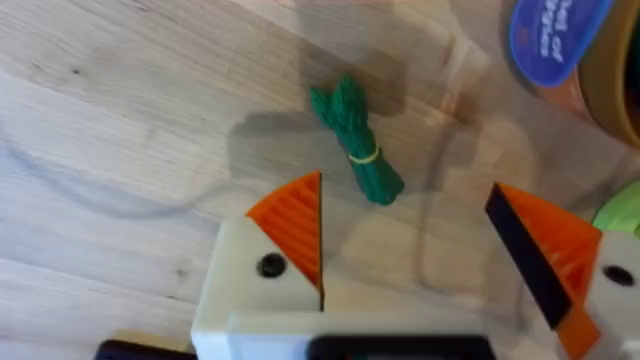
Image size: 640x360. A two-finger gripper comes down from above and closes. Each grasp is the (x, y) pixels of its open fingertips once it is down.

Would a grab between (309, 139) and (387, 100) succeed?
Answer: Yes

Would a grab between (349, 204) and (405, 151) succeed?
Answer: Yes

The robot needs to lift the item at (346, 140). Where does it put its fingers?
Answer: [[330, 159], [386, 126]]

